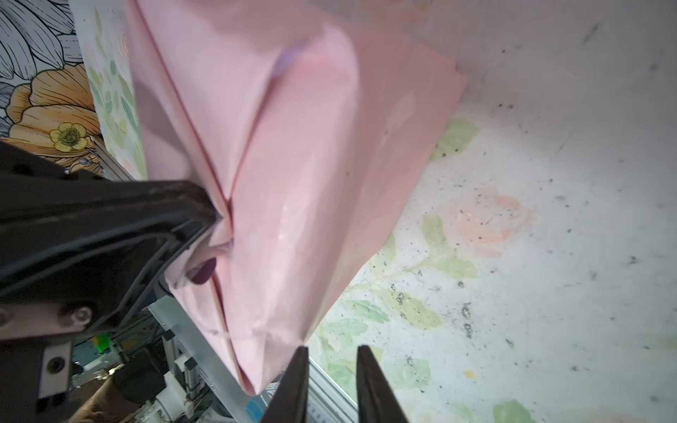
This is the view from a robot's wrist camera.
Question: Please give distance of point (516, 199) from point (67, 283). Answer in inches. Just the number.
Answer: 8.5

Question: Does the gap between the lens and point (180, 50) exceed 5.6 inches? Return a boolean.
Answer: false

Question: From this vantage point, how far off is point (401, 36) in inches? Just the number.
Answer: 5.7

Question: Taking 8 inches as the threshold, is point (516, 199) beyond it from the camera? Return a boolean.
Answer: false

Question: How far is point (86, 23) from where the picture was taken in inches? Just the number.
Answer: 14.2

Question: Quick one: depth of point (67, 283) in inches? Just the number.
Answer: 3.4

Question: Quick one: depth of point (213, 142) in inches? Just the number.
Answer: 2.8

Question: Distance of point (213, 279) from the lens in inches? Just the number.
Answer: 4.0

